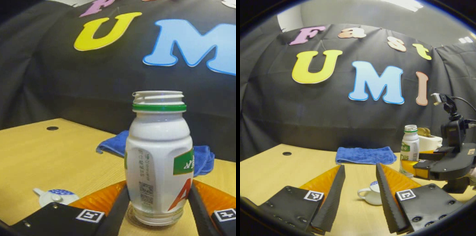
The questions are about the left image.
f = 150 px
[request] Tell which is farther away: pixel (160, 26) or pixel (138, 186).
[reply] Pixel (160, 26).
[request] Tell which is farther away: pixel (59, 97) or pixel (116, 38).
[reply] Pixel (59, 97).
[request] Tell which is farther away: pixel (186, 143) or pixel (202, 24).
[reply] Pixel (202, 24).
[request] Depth to pixel (131, 183), please. I need it in centimeters.
[reply] 10.9 centimetres.
